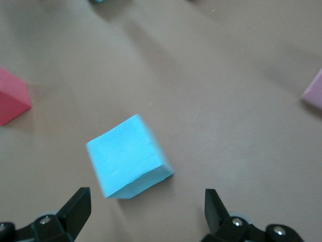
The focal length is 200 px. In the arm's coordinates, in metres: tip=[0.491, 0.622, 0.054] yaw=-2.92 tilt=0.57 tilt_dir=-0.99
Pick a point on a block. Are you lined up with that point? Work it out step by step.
Block: at (129, 156)
Going straight down, the gripper lands at: (164, 195)
Error right in the image ≈ -0.020 m
Error up in the image ≈ 0.033 m
Image right, in the arm's axes = (cos(yaw), sin(yaw)) = (cos(-2.92), sin(-2.92)) = (-0.976, -0.220)
Image up, in the arm's axes = (-sin(yaw), cos(yaw)) = (0.220, -0.976)
Move = error right × image right + error up × image up = -0.020 × (-0.976, -0.220) + 0.033 × (0.220, -0.976) = (0.027, -0.028) m
New position = tip + move = (0.491, 0.622) + (0.027, -0.028) = (0.518, 0.594) m
Length of the move = √(0.027² + (-0.028)²) = 0.039 m
Lined up (within 0.02 m)? 0.039 ≥ 0.02, so no
